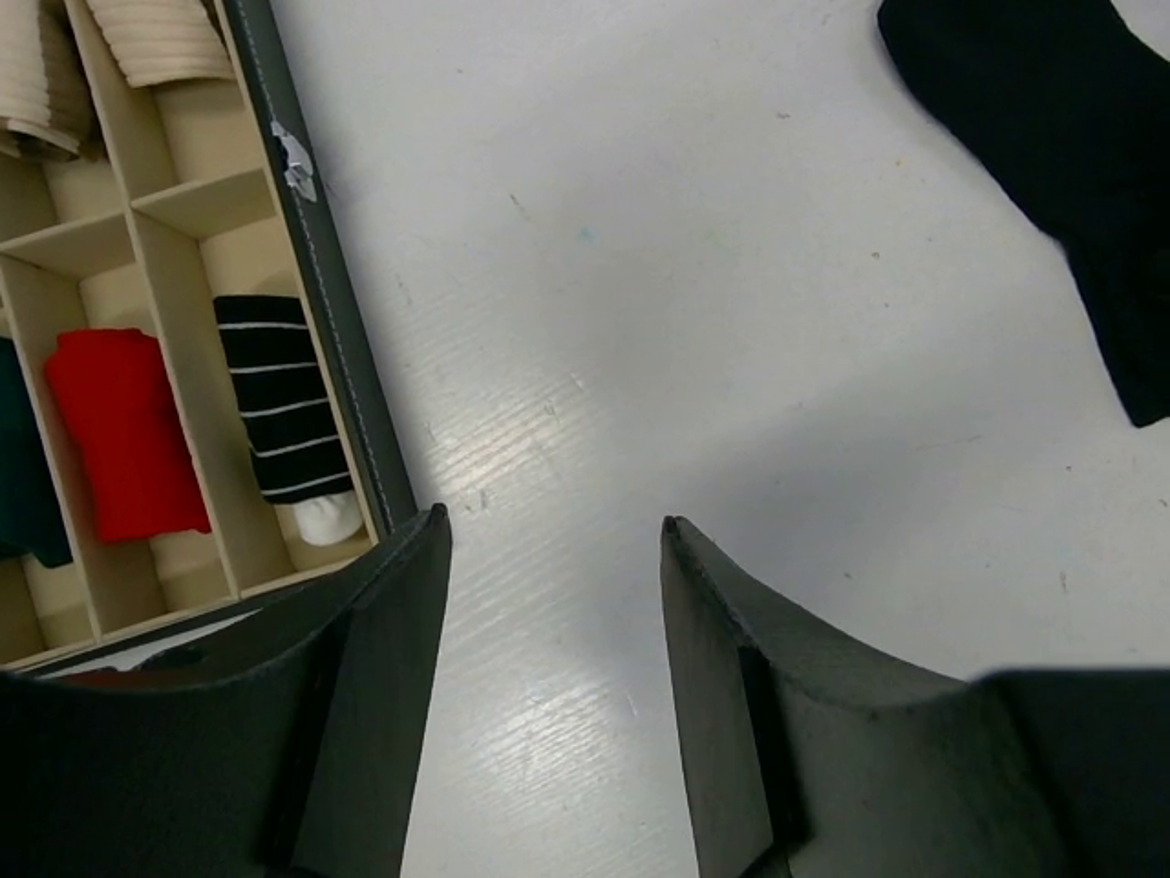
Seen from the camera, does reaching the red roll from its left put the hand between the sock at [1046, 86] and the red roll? no
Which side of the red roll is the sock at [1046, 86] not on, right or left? left
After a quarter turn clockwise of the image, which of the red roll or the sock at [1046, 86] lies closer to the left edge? the red roll
